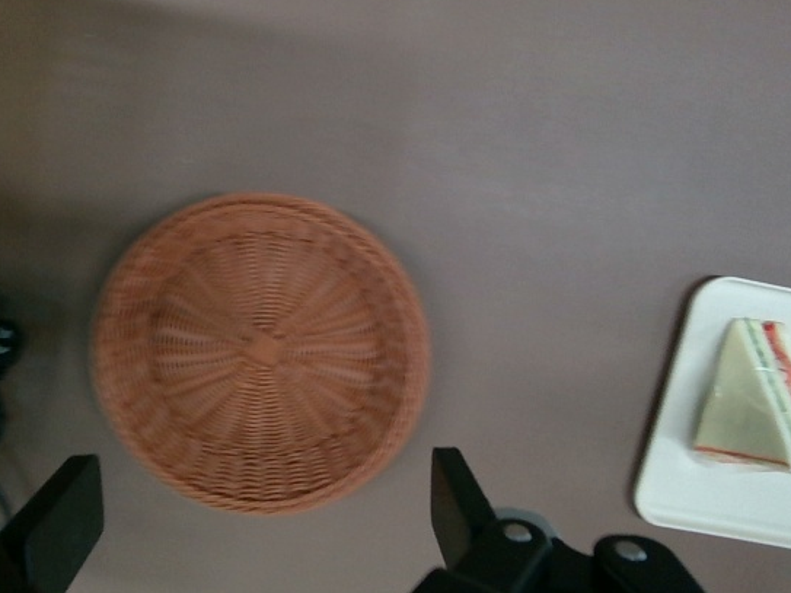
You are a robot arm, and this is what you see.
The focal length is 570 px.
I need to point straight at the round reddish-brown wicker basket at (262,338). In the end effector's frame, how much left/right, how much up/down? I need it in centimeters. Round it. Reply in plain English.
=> It's 6 cm to the left and 8 cm down.
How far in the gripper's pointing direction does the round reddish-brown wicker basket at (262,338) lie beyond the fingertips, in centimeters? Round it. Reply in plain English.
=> Around 36 cm to go.
